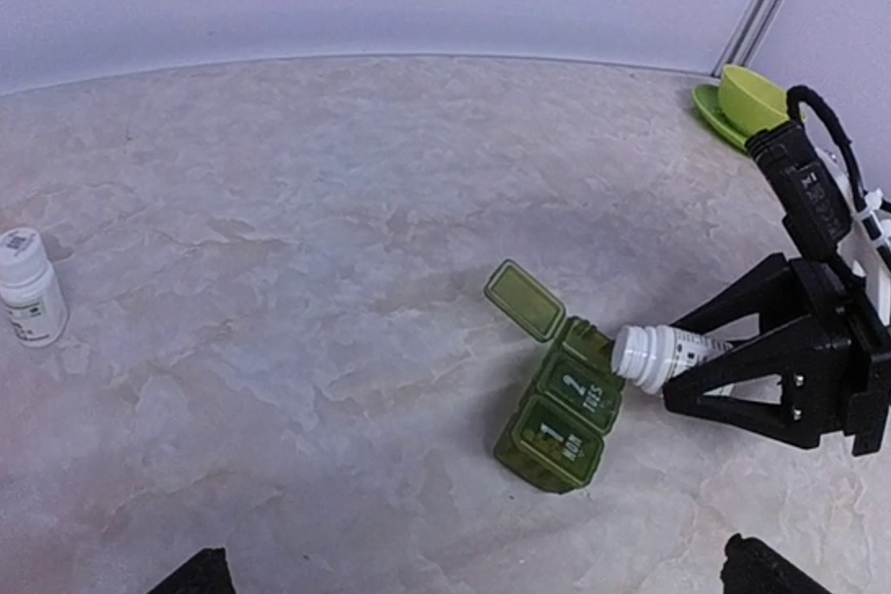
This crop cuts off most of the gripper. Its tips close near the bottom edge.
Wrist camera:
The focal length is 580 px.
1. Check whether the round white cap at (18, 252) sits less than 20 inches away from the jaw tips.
yes
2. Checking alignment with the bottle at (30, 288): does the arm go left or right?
left
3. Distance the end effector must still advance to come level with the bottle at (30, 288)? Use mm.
118
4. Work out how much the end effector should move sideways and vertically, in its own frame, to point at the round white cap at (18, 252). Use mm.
192 to the left / 21 up
